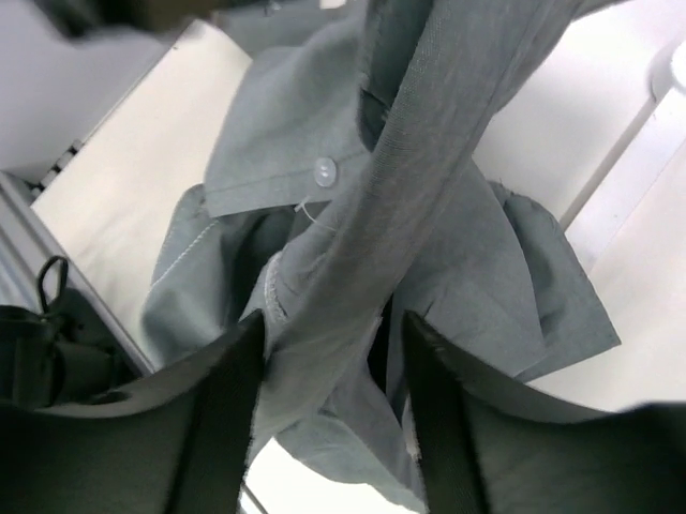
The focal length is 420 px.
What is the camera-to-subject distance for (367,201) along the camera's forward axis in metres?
0.102

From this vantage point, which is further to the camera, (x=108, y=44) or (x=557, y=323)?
(x=108, y=44)

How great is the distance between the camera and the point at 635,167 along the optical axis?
0.990ft

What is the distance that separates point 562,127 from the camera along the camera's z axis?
0.341 meters

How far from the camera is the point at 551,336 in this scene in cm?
26.5

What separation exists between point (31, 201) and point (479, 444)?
58.3cm

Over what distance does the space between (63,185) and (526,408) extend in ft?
1.803

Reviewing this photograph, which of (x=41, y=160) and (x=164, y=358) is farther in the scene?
(x=41, y=160)

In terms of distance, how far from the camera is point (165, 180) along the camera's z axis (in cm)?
43.8

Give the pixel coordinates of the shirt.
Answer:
(354, 268)

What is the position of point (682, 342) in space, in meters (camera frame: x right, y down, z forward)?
(0.232, 0.056, 0.283)

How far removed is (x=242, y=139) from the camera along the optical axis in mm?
204

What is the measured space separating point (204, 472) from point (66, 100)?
57.8cm

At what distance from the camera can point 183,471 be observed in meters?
0.072

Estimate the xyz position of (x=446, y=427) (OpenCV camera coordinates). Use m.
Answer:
(0.022, 0.036, 0.091)

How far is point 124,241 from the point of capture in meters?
0.433

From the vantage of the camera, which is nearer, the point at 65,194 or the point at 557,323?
the point at 557,323

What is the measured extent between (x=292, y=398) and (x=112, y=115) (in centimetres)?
47.5
